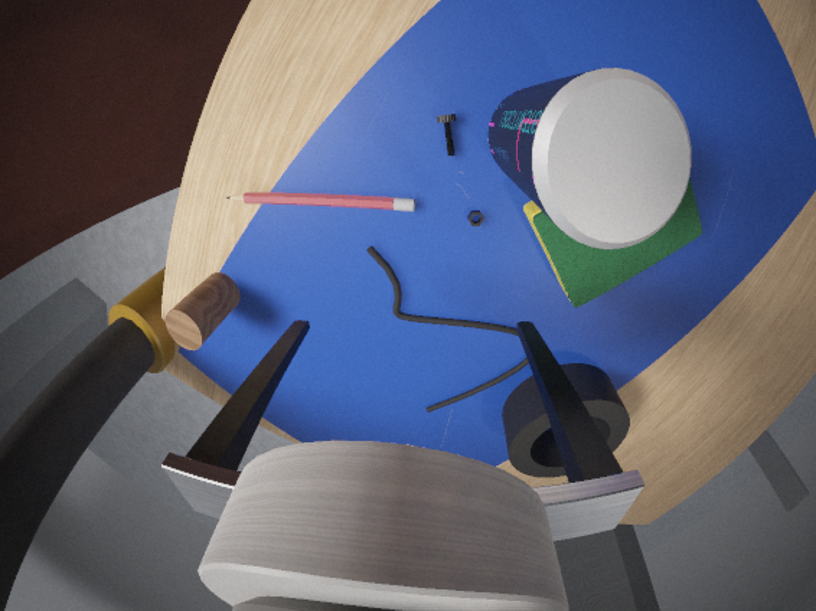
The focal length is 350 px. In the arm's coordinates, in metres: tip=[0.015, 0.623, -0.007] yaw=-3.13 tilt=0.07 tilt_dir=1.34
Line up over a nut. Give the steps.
Nut: pixel (476, 222)
Where the gripper would land: (421, 252)
Gap right in the image ≈ 0.038 m
Gap up in the image ≈ 0.024 m
Image right, in the arm's axes = (cos(yaw), sin(yaw)) = (cos(-3.13), sin(-3.13)) = (-1.000, -0.012)
Image up, in the arm's axes = (-sin(yaw), cos(yaw)) = (0.012, -1.000)
Move = gap right * image right + gap up * image up = 0.038 * (-1.000, -0.012) + 0.024 * (0.012, -1.000) = (-0.038, -0.024) m
Target = tip + move = (0.015, 0.623) + (-0.038, -0.024) = (-0.023, 0.599) m
Length of the move = sqrt((-0.038)^2 + (-0.024)^2) = 0.045 m
Lined up before moving (within 0.02 m)? 0.045 >= 0.02, so no
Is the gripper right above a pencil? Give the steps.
Pencil: pixel (326, 201)
Where the gripper would land: (421, 252)
Gap right in the image ≈ -0.063 m
Gap up in the image ≈ 0.041 m
Image right, in the arm's axes = (cos(yaw), sin(yaw)) = (cos(-3.13), sin(-3.13)) = (-1.000, -0.012)
Image up, in the arm's axes = (-sin(yaw), cos(yaw)) = (0.012, -1.000)
Move = gap right * image right + gap up * image up = -0.063 * (-1.000, -0.012) + 0.041 * (0.012, -1.000) = (0.063, -0.040) m
Target = tip + move = (0.015, 0.623) + (0.063, -0.040) = (0.078, 0.583) m
Length of the move = sqrt(0.063^2 + (-0.040)^2) = 0.075 m
Lined up (within 0.02 m)? 0.075 >= 0.02, so no
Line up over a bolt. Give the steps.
Bolt: pixel (447, 131)
Where the gripper would land: (421, 252)
Gap right in the image ≈ 0.018 m
Gap up in the image ≈ 0.085 m
Image right, in the arm's axes = (cos(yaw), sin(yaw)) = (cos(-3.13), sin(-3.13)) = (-1.000, -0.012)
Image up, in the arm's axes = (-sin(yaw), cos(yaw)) = (0.012, -1.000)
Move = gap right * image right + gap up * image up = 0.018 * (-1.000, -0.012) + 0.085 * (0.012, -1.000) = (-0.017, -0.085) m
Target = tip + move = (0.015, 0.623) + (-0.017, -0.085) = (-0.002, 0.538) m
Length of the move = sqrt((-0.017)^2 + (-0.085)^2) = 0.087 m
Lined up before moving (within 0.02 m)? 0.087 >= 0.02, so no
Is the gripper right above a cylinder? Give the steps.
Cylinder: pixel (202, 310)
Where the gripper would land: (421, 252)
Gap right in the image ≈ -0.159 m
Gap up in the image ≈ -0.025 m
Image right, in the arm's axes = (cos(yaw), sin(yaw)) = (cos(-3.13), sin(-3.13)) = (-1.000, -0.012)
Image up, in the arm's axes = (-sin(yaw), cos(yaw)) = (0.012, -1.000)
Move = gap right * image right + gap up * image up = -0.159 * (-1.000, -0.012) + (-0.025) * (0.012, -1.000) = (0.159, 0.027) m
Target = tip + move = (0.015, 0.623) + (0.159, 0.027) = (0.174, 0.650) m
Length of the move = sqrt(0.159^2 + 0.027^2) = 0.161 m
Lined up (within 0.02 m)? 0.161 >= 0.02, so no
